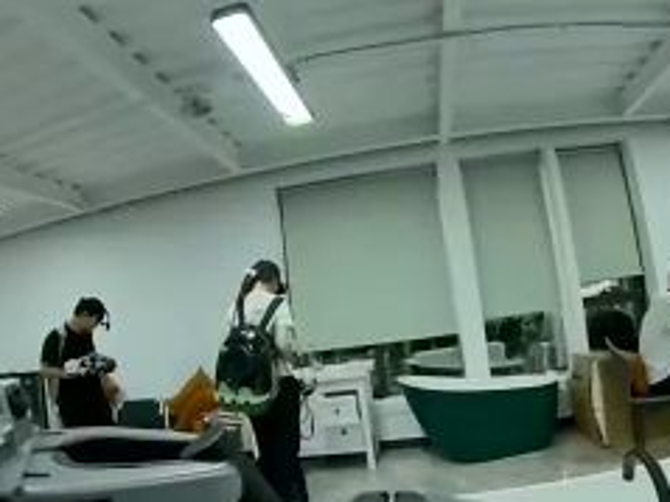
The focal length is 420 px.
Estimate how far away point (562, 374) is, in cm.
351.3
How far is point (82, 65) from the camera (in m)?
1.97
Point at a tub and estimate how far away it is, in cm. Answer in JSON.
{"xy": [494, 419], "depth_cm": 283.2}
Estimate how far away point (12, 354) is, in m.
3.64
